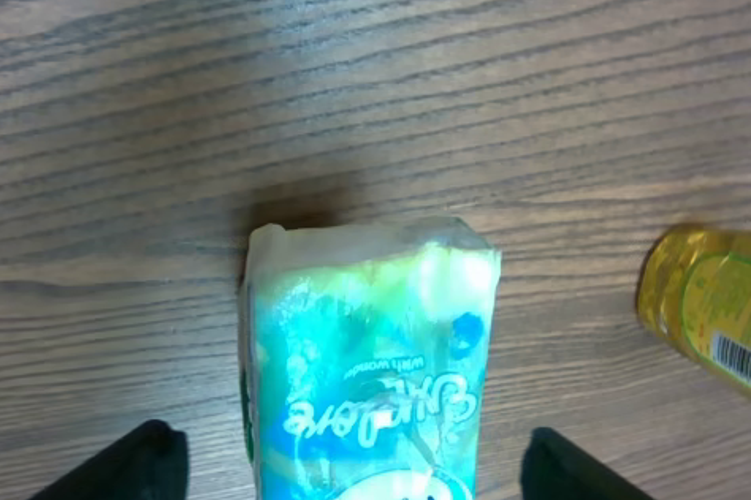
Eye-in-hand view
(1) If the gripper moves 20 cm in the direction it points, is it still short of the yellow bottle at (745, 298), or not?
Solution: No.
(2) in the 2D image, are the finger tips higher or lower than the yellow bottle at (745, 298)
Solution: Lower.
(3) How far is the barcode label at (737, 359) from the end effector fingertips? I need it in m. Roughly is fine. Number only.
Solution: 0.19
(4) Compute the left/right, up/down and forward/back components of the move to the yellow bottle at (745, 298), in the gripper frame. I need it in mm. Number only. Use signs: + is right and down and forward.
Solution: [+157, +27, +106]
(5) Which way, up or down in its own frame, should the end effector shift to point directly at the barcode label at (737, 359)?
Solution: down
